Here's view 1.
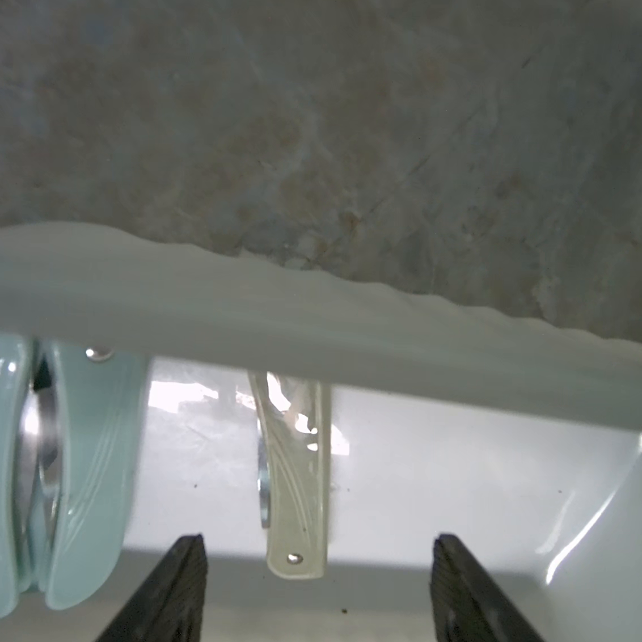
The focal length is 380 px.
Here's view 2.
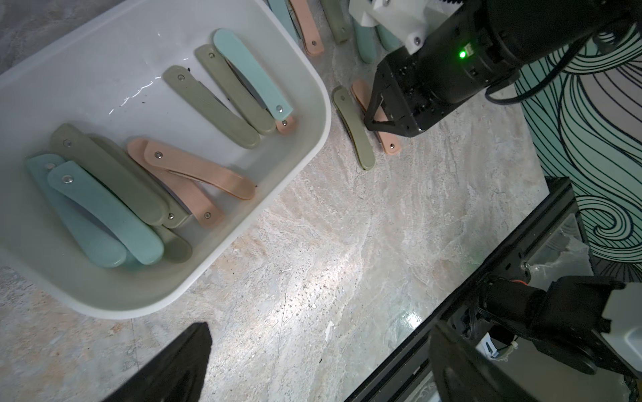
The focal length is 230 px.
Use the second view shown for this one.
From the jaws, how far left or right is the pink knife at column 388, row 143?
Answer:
0.098 m to the right
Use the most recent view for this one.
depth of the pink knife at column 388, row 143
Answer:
0.308 m
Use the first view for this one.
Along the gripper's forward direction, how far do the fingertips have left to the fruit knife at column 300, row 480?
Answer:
0.032 m
